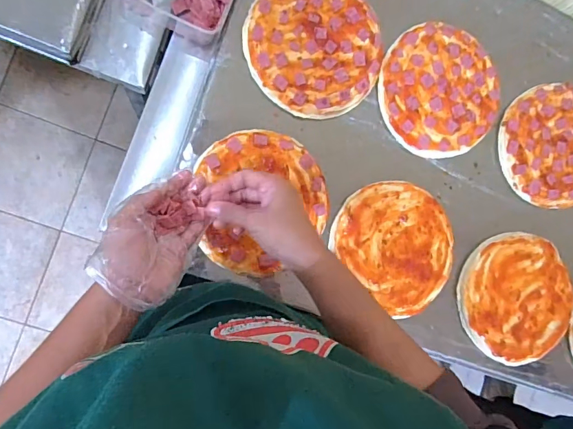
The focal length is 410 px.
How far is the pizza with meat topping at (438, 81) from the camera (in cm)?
62.2
